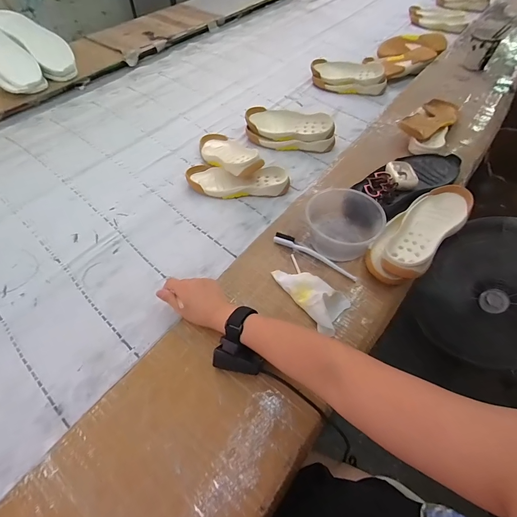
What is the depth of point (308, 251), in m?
0.57
